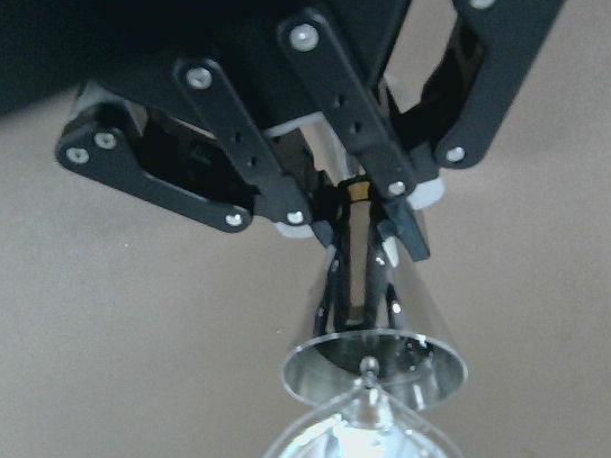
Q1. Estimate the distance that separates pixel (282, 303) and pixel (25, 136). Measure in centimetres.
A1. 17.9 centimetres

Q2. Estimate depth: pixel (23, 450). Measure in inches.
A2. 16.3 inches

